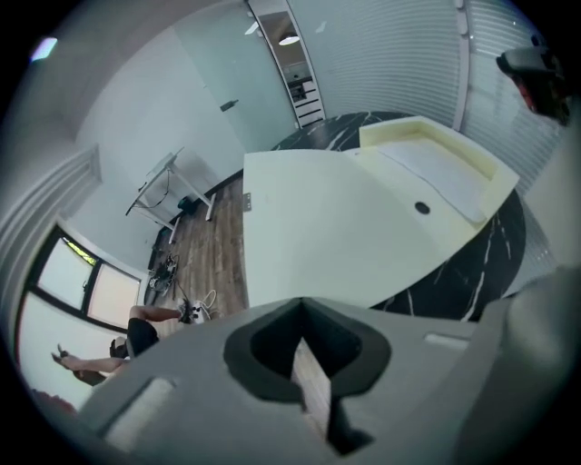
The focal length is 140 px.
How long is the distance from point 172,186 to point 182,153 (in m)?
0.628

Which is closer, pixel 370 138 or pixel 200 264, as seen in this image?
pixel 370 138

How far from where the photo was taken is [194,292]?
1.160m

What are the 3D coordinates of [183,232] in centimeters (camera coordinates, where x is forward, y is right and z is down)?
(183.9, -174.4, 4.1)

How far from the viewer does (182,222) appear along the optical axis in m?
2.055

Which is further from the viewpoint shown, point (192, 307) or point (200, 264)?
point (200, 264)

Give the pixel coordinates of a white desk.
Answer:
(161, 171)

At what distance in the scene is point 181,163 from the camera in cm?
158.8

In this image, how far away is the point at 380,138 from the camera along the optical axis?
0.271 meters

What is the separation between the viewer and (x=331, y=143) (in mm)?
378

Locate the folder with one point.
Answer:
(337, 236)

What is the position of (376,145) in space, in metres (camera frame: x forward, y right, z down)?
(0.289, 0.213, -0.218)

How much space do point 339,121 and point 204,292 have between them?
5.376ft

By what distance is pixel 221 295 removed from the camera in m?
1.055

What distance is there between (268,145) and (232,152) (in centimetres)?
54.0

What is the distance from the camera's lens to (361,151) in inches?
11.60

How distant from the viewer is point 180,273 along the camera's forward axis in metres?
1.378

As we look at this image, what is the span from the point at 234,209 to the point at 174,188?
1314 millimetres

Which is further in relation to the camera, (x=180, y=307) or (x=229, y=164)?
(x=229, y=164)
